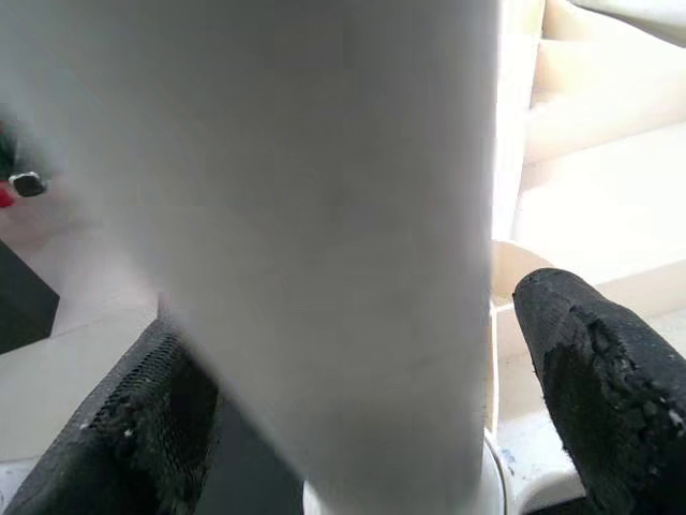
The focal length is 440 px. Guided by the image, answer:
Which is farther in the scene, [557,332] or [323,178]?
[557,332]

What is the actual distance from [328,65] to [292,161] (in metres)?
0.01

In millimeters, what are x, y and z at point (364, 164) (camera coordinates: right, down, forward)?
(2, -10, 49)

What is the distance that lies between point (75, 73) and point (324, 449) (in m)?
0.06

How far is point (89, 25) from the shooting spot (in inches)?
1.57

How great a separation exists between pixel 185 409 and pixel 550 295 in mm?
68

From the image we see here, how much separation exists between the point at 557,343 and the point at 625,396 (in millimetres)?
18

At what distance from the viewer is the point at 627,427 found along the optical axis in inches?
2.39

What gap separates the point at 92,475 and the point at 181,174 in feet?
0.13

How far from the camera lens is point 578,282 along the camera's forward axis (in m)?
0.09

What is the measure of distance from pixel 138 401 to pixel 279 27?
0.05 m

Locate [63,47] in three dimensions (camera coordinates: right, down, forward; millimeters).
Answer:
(-27, -20, 42)

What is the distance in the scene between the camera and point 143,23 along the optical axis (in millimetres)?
39

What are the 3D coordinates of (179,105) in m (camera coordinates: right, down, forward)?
(-0.017, -0.015, 0.044)

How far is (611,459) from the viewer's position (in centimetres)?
6.4

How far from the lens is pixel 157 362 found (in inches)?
2.66

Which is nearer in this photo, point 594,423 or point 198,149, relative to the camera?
point 198,149

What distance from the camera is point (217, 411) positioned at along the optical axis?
0.08m

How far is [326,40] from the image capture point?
40 mm

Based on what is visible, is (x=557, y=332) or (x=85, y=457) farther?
(x=557, y=332)

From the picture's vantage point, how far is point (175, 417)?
0.07 metres
